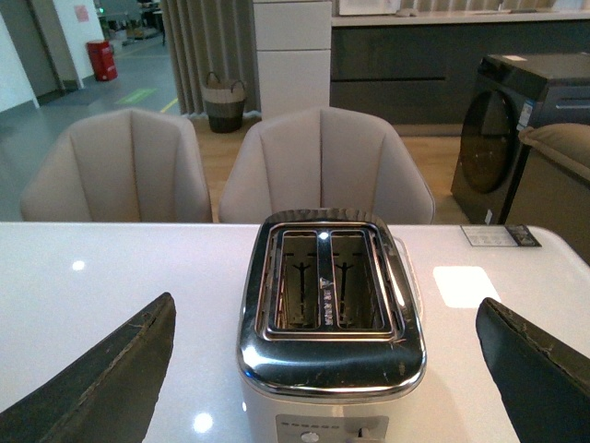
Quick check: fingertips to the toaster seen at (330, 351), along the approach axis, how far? 11.9 centimetres.
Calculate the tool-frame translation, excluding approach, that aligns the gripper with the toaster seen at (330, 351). Go 1.9 centimetres right and 15.4 centimetres down.
